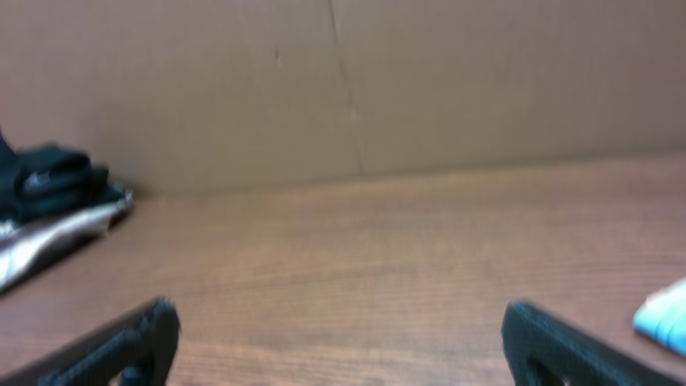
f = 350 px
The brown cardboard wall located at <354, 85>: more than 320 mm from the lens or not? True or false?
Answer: True
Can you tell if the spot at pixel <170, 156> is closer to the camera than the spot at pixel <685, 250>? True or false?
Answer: False
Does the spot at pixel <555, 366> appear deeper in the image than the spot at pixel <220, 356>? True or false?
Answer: False
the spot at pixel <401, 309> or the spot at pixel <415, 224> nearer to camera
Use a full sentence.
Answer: Between the spot at pixel <401, 309> and the spot at pixel <415, 224>, the one more in the foreground is the spot at pixel <401, 309>.
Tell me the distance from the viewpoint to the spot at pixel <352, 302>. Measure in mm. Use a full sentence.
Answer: As far as I can tell, the spot at pixel <352, 302> is 366 mm from the camera.
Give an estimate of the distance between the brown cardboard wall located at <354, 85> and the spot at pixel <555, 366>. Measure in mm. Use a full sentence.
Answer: Taking depth into account, the brown cardboard wall located at <354, 85> and the spot at pixel <555, 366> are 534 mm apart.
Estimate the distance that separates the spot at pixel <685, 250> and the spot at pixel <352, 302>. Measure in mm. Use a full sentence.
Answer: The straight-line distance between the spot at pixel <685, 250> and the spot at pixel <352, 302> is 338 mm.
